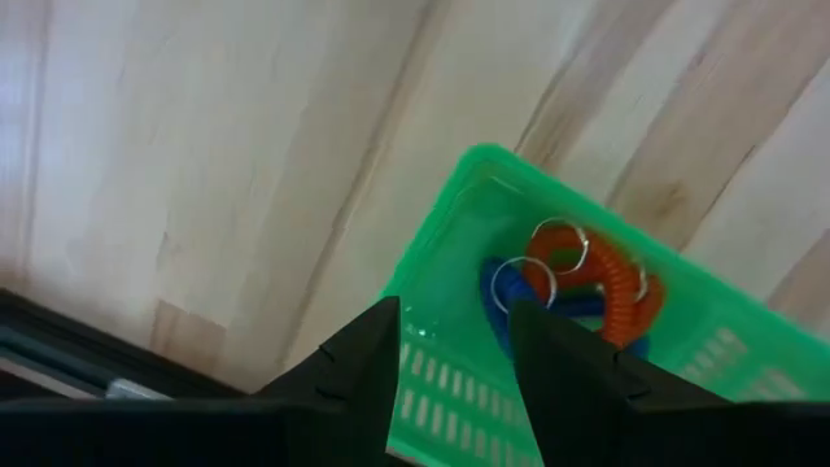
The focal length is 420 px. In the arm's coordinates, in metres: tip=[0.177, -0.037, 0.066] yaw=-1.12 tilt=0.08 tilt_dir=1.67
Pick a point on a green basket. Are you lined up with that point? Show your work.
Green basket: pixel (446, 260)
Going straight down, the gripper lands at: (456, 229)
Offset right in the image ≈ -0.004 m
Offset up in the image ≈ -0.013 m
Image right, in the arm's axes = (cos(yaw), sin(yaw)) = (cos(-1.12), sin(-1.12)) = (0.436, -0.900)
Image up, in the arm's axes = (-sin(yaw), cos(yaw)) = (0.900, 0.436)
Move = offset right * image right + offset up * image up = -0.004 * (0.436, -0.900) + (-0.013) * (0.900, 0.436) = (-0.013, -0.002) m
Target = tip + move = (0.177, -0.037) + (-0.013, -0.002) = (0.164, -0.039) m
Length of the move = sqrt((-0.013)^2 + (-0.002)^2) = 0.013 m
Lined up (within 0.02 m)? 0.013 < 0.02, so yes
